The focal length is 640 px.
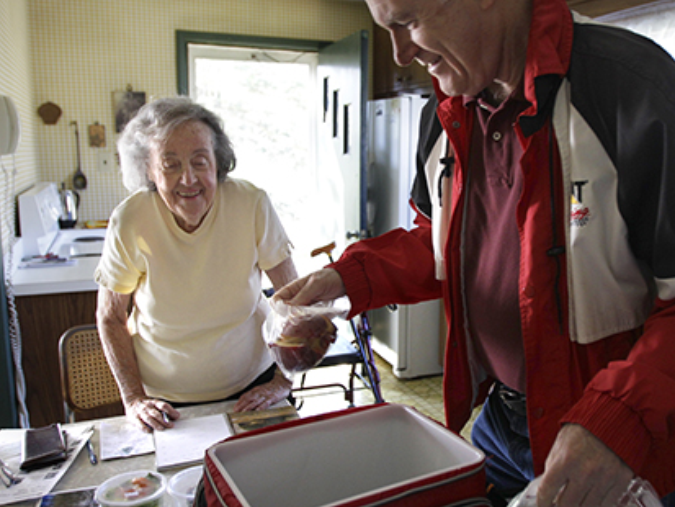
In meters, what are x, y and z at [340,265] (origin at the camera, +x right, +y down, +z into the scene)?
(0.01, 0.02, 1.24)

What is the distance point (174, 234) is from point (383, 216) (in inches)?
102

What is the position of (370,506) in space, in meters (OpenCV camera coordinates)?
(0.04, 0.28, 0.70)

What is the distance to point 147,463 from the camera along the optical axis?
1274mm

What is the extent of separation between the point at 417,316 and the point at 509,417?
9.30 feet

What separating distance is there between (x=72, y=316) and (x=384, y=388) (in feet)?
6.10

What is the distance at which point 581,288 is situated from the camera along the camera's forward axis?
895 mm

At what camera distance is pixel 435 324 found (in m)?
4.03

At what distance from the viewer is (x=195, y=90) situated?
4983 mm

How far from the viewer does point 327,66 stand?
4.79m

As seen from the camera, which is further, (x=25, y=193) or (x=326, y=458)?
(x=25, y=193)

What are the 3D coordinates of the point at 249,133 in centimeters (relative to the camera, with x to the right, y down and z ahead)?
(-70, -96, 518)

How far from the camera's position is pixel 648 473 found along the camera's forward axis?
2.91ft

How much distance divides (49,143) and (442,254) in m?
4.15

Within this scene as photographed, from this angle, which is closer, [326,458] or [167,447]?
[326,458]

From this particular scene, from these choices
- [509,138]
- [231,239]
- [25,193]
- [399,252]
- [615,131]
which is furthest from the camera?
[25,193]

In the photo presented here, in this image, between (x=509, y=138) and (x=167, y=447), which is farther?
(x=167, y=447)

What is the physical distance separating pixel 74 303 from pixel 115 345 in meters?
1.12

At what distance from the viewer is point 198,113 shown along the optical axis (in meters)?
1.86

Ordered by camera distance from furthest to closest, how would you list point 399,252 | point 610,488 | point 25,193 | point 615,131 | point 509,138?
point 25,193 > point 399,252 > point 509,138 > point 615,131 > point 610,488

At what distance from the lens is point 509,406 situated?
3.77 feet

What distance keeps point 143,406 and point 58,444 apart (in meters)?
0.23

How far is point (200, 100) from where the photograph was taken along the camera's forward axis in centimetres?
504
